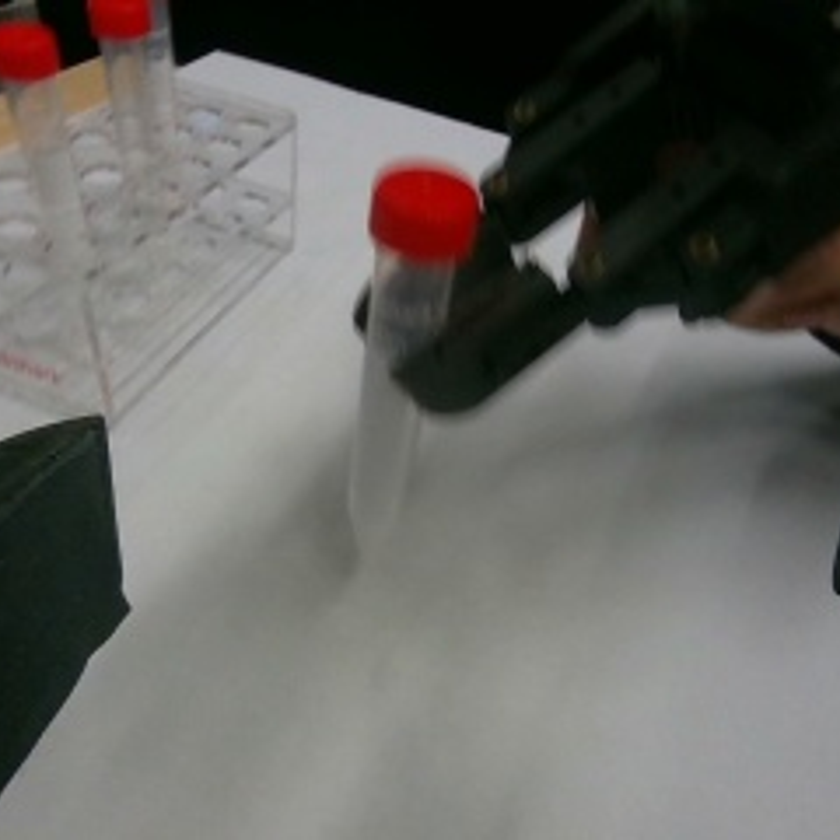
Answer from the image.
the red cap @ (425,208) width across ... 20 mm
